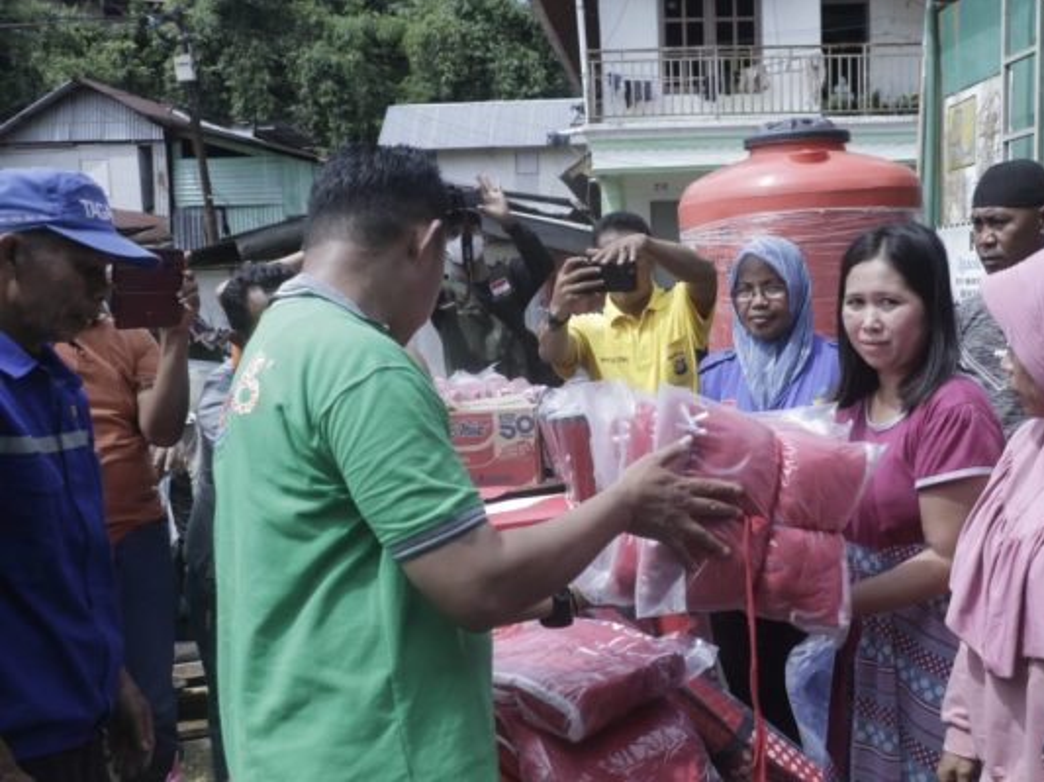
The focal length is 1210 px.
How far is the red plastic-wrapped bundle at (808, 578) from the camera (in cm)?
204.3
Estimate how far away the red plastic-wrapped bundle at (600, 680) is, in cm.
209.6
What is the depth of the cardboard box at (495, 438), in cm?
312.3
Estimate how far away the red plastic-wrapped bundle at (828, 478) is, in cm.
207.8
